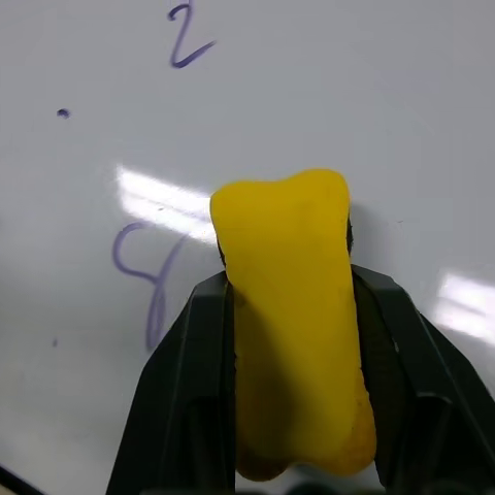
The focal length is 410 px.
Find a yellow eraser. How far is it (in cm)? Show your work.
Location: (303, 409)
Opposite edges: (278, 181), (307, 462)
Apparent size = sqrt((307 - 278)**2 + (462 - 181)**2) = 282 px
Real size ~ 6.2 cm
Depth = focal length * real size / apparent size = 410 * 6.2 / 282 = 9.0 cm
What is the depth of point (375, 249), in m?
0.115
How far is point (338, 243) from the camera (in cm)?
9.2
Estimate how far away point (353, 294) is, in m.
0.088
